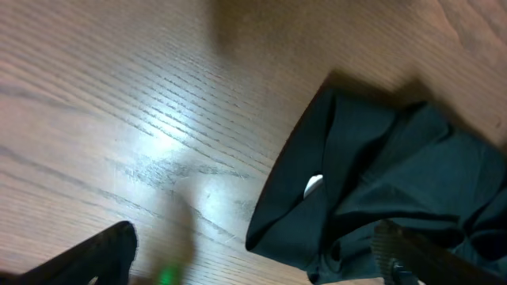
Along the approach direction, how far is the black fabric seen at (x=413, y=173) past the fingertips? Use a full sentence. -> The along-axis distance from the fingertips to the black fabric seen at (x=413, y=173) works out to 12.2 cm.
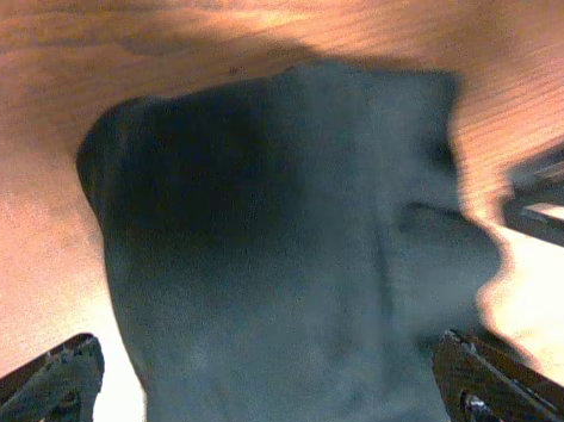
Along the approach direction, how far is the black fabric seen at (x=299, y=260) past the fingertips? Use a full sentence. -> The along-axis distance from the fingertips to the black fabric seen at (x=299, y=260) works out to 10.2 cm.
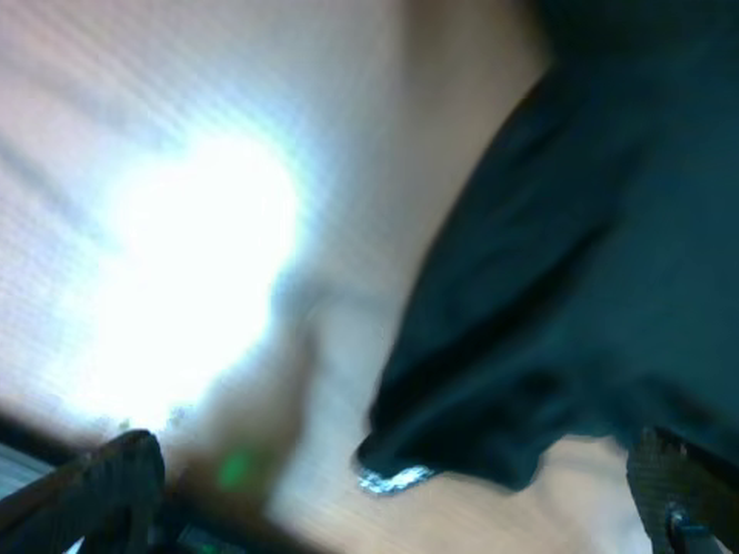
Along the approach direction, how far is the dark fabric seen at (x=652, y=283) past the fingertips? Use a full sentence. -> The along-axis distance from the fingertips to the dark fabric seen at (x=652, y=283) works out to 17.5 cm.
